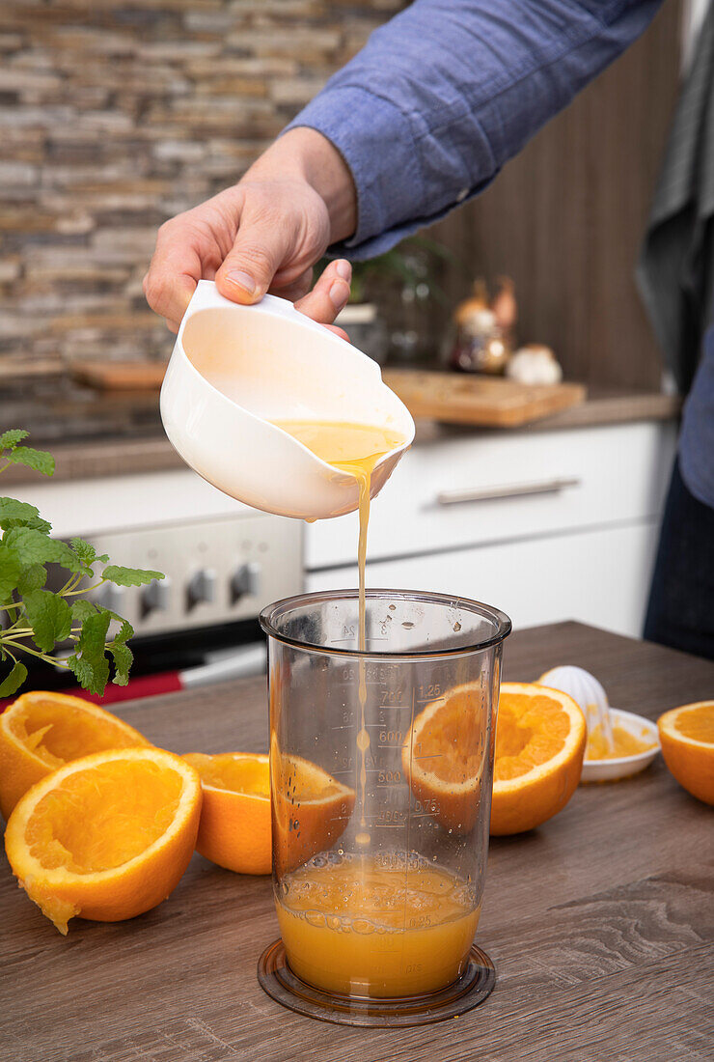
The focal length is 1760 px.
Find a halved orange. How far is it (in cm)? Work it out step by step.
Pixel: (535, 755)
Opposite edges: (521, 831), (546, 686)
Span in the image = √((546 - 521)² + (831 - 686)²) = 147 px
Actual span ≈ 7.3 cm
Distance from the camera = focal length × actual span / span in the image = 1760 × 7.3 / 147 = 87.4 cm
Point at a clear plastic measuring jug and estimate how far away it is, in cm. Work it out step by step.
Pixel: (380, 803)
Opposite edges: (373, 1022), (386, 593)
Span in the image = √((386 - 373)² + (1022 - 593)²) = 429 px
Actual span ≈ 18.1 cm
Distance from the camera = focal length × actual span / span in the image = 1760 × 18.1 / 429 = 74.3 cm
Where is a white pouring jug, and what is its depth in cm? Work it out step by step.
Pixel: (265, 389)
Opposite edges: (178, 331), (380, 489)
Span in the image = √((380 - 178)² + (489 - 331)²) = 256 px
Actual span ≈ 13.0 cm
Distance from the camera = focal length × actual span / span in the image = 1760 × 13.0 / 256 = 89.4 cm
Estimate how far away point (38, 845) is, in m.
0.781
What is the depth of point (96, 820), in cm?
80.5
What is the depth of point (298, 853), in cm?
75.1
